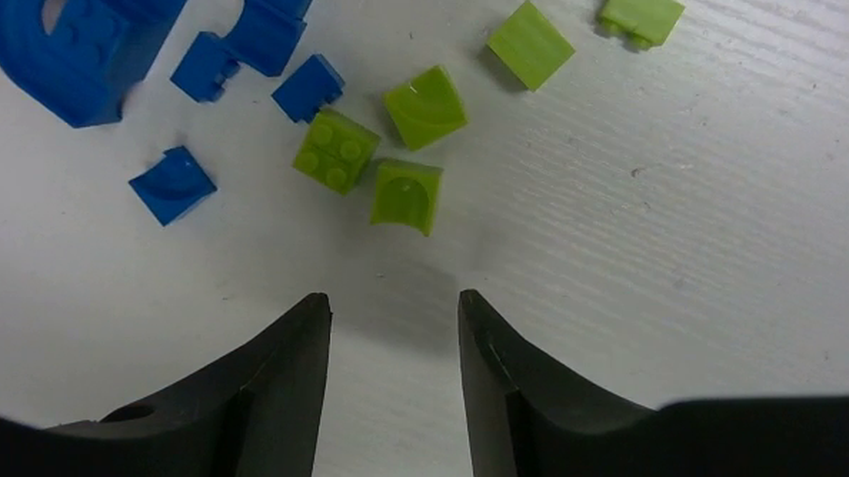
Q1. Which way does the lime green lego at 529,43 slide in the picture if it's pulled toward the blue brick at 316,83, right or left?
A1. left

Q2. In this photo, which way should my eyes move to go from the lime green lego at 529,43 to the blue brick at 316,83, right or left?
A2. left

